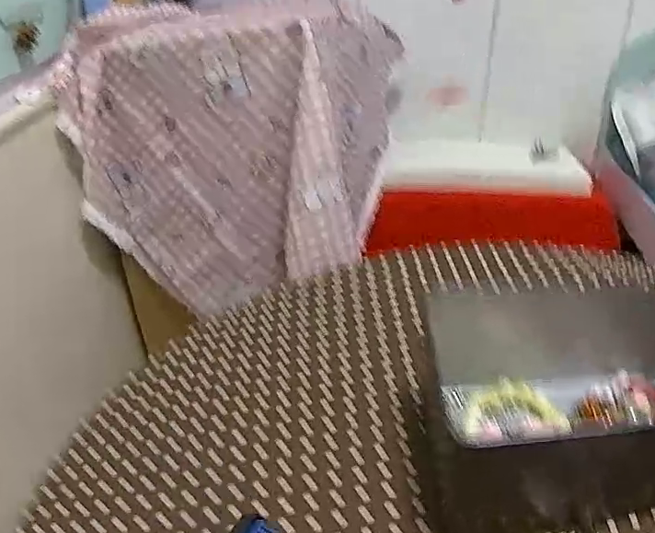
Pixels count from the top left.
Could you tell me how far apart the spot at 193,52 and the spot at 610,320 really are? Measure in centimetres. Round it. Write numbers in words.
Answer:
Eighty-six centimetres
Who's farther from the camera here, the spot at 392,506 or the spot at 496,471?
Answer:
The spot at 392,506
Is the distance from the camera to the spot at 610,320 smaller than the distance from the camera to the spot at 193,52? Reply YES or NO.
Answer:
YES
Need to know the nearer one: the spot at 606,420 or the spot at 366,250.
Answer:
The spot at 606,420
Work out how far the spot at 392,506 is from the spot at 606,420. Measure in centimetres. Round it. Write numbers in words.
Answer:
Twelve centimetres
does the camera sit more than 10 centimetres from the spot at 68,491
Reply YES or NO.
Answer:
YES
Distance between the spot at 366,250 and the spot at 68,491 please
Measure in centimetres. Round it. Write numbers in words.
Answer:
One hundred twenty-six centimetres
